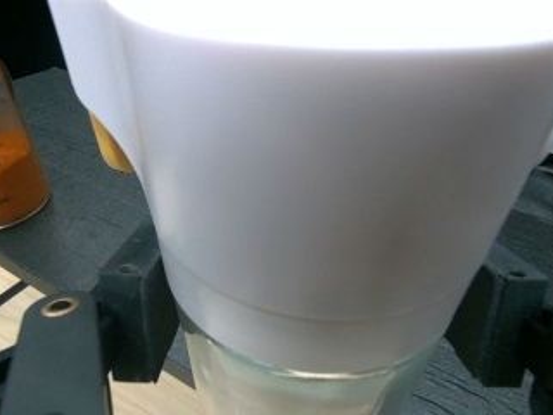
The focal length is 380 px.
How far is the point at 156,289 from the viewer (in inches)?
2.89

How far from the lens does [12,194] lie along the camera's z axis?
0.639 feet

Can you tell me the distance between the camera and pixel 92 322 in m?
0.060

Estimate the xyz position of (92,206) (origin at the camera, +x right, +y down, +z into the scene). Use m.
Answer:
(-0.110, 0.000, 0.220)

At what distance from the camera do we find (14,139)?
19.0 centimetres

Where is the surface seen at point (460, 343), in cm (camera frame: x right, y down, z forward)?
(4.0, 2.9, 8.2)

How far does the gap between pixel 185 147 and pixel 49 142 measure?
27.9cm

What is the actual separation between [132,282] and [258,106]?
4.5 centimetres

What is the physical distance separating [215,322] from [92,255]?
0.150 m

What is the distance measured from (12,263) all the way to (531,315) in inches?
8.41

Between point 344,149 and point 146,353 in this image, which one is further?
point 146,353

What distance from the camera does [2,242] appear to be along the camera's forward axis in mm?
192

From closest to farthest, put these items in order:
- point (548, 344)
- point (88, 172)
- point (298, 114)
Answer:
point (298, 114)
point (548, 344)
point (88, 172)

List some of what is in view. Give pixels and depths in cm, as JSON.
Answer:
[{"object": "jar", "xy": [334, 173], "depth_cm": 4.2}]

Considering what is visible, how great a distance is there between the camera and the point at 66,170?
0.247m

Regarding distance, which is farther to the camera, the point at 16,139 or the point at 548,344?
the point at 16,139

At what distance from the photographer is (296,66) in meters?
0.035

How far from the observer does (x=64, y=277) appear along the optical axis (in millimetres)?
178
